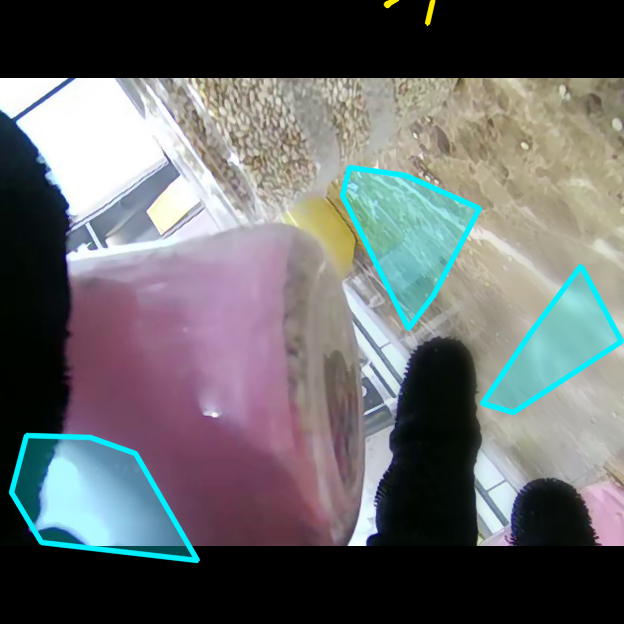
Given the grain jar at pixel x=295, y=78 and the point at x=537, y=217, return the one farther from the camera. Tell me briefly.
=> The point at x=537, y=217 sits farther back.
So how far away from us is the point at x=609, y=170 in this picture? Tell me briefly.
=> Looks like 5.9 inches.
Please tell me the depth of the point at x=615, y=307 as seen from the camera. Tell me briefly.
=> Maybe 7.3 inches.
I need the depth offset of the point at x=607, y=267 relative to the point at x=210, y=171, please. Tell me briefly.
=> Roughly 1.5 inches.
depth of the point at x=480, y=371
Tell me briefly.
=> 14.7 inches.
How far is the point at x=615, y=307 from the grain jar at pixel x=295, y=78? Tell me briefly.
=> It's about 4.9 inches.
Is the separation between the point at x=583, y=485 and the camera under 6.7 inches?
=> No
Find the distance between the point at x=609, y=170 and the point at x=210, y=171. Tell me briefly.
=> I'd say 3.9 inches.
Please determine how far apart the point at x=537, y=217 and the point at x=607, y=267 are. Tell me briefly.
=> Straight line: 1.1 inches.
